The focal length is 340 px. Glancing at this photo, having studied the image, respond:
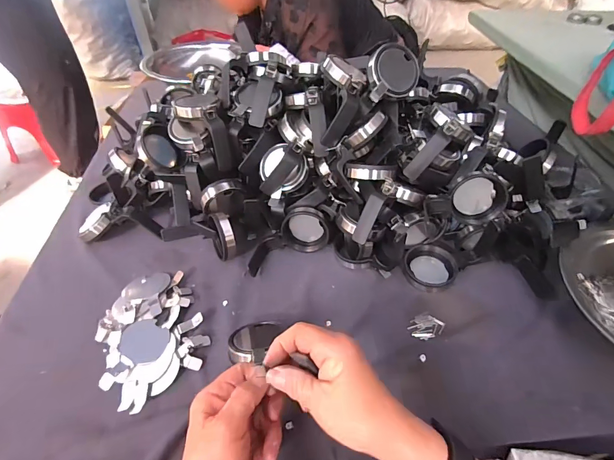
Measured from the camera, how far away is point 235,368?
0.300 m

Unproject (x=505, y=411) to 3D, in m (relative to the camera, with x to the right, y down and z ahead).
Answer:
(0.218, 0.199, 0.378)

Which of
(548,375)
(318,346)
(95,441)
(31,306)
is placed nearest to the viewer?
(318,346)

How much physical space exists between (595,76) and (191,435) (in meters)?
0.640

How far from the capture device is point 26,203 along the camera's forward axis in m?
1.232

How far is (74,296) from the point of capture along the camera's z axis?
47.6 centimetres

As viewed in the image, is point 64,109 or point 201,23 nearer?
point 64,109

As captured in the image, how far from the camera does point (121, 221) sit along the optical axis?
53.0cm

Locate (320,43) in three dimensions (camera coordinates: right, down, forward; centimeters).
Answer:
(3.7, -53.5, 98.7)

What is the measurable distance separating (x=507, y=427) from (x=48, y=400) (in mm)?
503

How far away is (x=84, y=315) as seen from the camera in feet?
1.475

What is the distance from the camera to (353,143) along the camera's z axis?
467mm

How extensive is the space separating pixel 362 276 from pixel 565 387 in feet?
0.869

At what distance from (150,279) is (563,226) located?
57.9cm

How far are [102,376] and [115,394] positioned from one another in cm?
2.7

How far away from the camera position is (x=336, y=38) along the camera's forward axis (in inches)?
40.36

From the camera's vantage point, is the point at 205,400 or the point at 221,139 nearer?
the point at 205,400

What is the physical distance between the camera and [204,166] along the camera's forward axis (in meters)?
0.493

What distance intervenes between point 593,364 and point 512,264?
0.148 m

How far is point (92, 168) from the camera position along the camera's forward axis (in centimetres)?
69.4

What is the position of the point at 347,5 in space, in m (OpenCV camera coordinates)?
(0.118, -0.662, 1.012)

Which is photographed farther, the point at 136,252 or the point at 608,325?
the point at 136,252

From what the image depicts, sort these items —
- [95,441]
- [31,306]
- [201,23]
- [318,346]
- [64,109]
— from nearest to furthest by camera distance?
[318,346] → [95,441] → [31,306] → [64,109] → [201,23]
